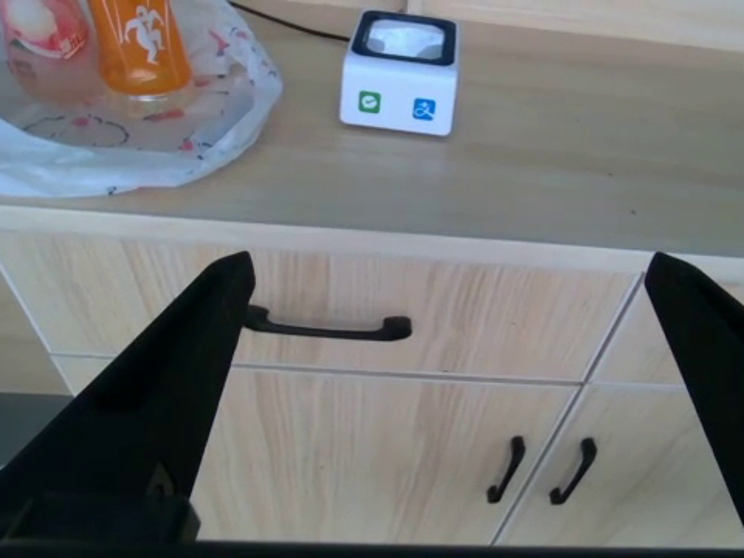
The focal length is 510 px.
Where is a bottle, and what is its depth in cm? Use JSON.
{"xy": [146, 72], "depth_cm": 38.8}
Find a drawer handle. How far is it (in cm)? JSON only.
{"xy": [397, 327], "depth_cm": 37.9}
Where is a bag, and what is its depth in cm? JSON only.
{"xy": [16, 146], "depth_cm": 26.8}
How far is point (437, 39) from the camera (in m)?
0.440
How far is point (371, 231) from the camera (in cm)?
32.9
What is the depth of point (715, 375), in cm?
10.2
